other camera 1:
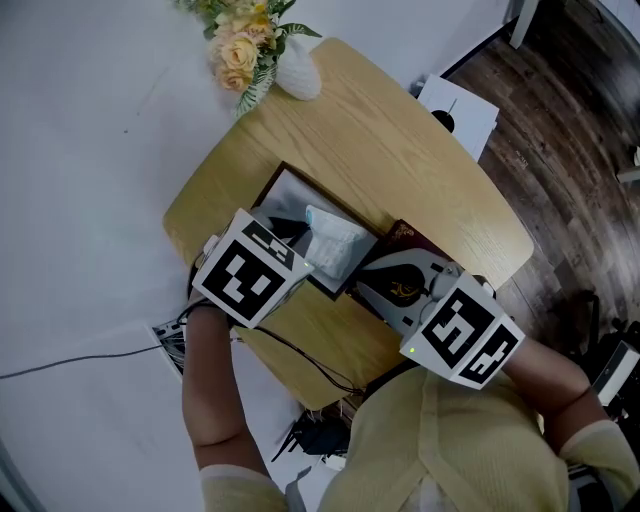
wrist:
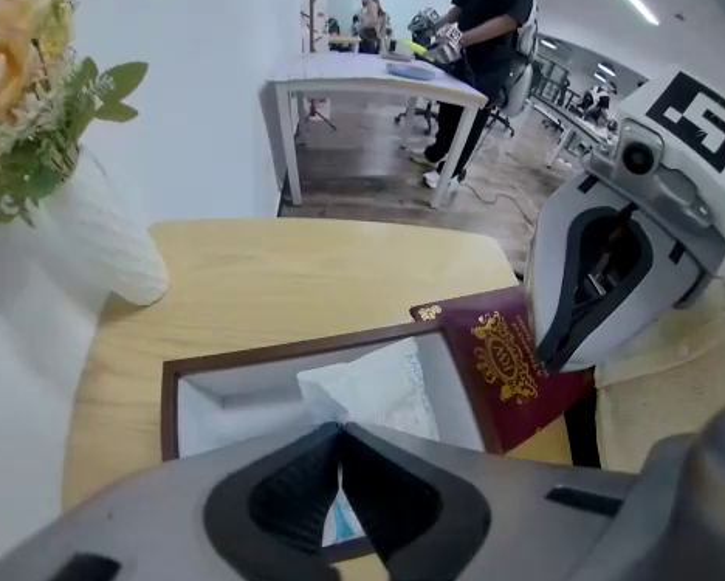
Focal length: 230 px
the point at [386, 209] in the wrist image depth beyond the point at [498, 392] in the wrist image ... 123.4 centimeters
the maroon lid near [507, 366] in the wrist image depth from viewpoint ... 22.0 centimeters
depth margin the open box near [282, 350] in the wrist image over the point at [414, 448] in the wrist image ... 6.2 centimeters
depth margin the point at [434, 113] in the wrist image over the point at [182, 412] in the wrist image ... 240.6 centimeters
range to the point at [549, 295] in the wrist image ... 10.6 centimeters
